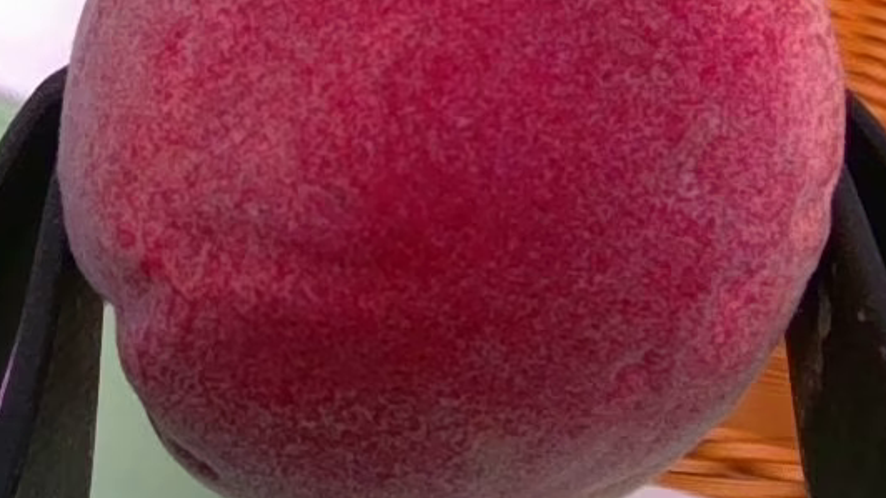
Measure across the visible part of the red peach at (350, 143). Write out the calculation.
Actual size ≈ 6.4 cm
Edges: (60, 143), (843, 143)
Apparent size = 843 - 60 = 783 px
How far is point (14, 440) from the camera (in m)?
0.076
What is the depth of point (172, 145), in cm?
7.9
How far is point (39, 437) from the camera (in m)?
0.079
